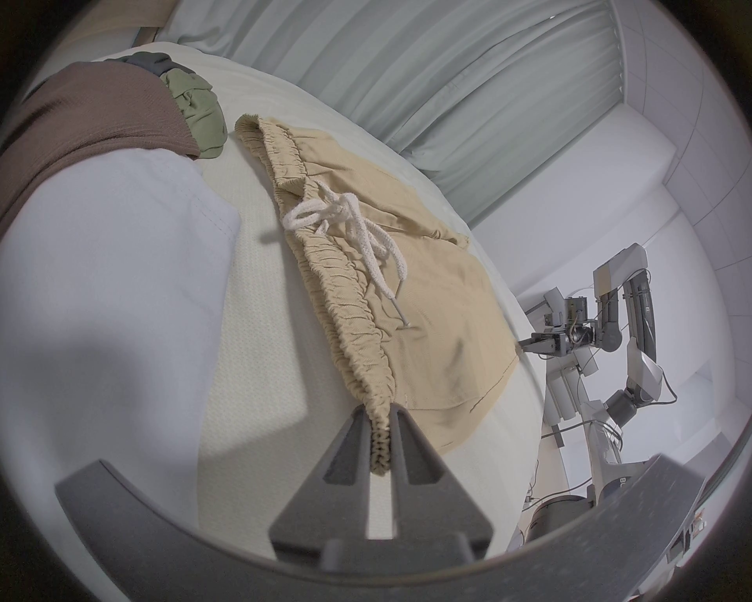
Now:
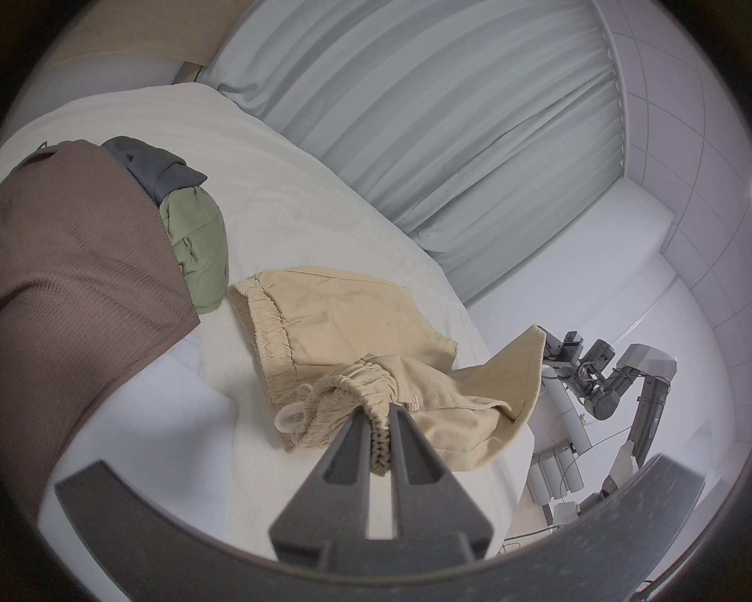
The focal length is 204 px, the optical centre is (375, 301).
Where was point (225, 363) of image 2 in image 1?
[227, 191]
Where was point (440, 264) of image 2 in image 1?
[437, 184]
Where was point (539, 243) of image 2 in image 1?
[539, 162]
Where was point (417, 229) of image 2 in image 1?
[409, 147]
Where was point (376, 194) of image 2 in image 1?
[362, 114]
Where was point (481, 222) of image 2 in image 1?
[477, 137]
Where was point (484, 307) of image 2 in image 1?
[485, 229]
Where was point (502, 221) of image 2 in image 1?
[498, 136]
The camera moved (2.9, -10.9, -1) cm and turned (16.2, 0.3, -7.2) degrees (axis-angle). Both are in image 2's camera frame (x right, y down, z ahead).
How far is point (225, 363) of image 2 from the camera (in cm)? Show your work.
In image 1: (227, 191)
Lens distortion: too large to triangulate
Depth ≈ 14.5 cm
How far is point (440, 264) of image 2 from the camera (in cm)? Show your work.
In image 1: (437, 184)
Lens distortion: too large to triangulate
Depth ≈ 171.3 cm
